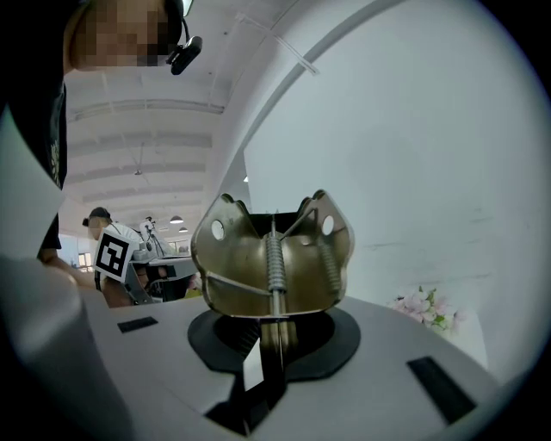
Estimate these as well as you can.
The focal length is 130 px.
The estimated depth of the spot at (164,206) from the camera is 13.5 ft.
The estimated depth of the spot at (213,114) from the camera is 5.9 ft.
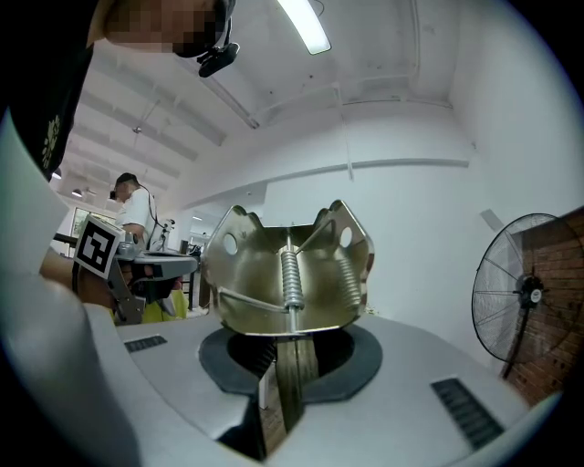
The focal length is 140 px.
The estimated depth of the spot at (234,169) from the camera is 6.9 ft.
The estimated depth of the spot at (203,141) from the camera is 8.9 ft.
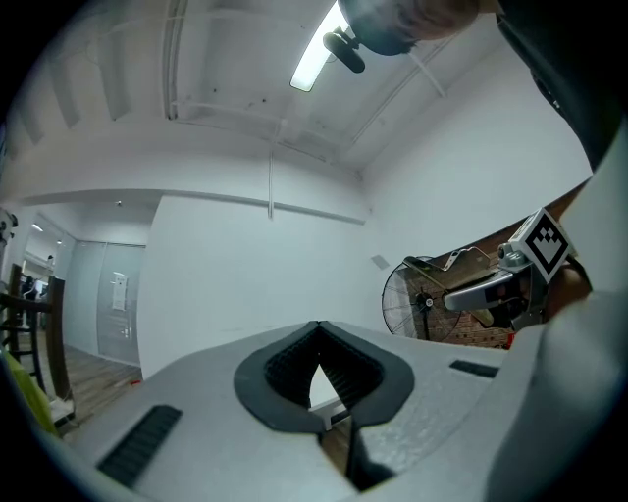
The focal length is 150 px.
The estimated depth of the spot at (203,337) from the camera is 2.6 ft.
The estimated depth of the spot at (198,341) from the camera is 2.5 ft.
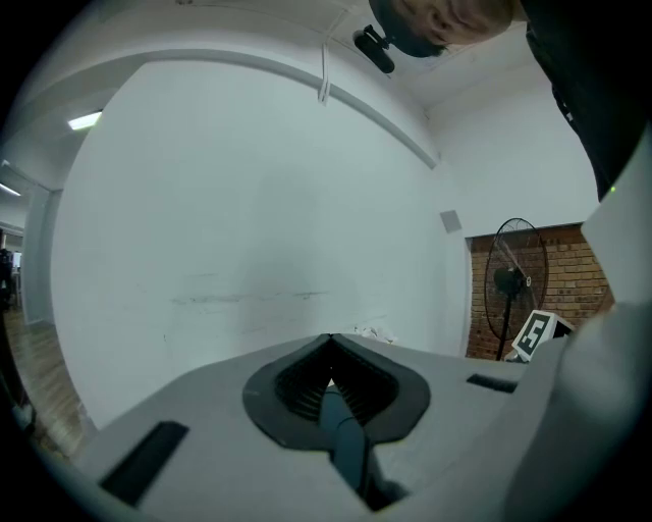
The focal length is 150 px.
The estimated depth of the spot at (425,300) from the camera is 3.1 ft.
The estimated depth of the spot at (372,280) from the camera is 2.2 ft.
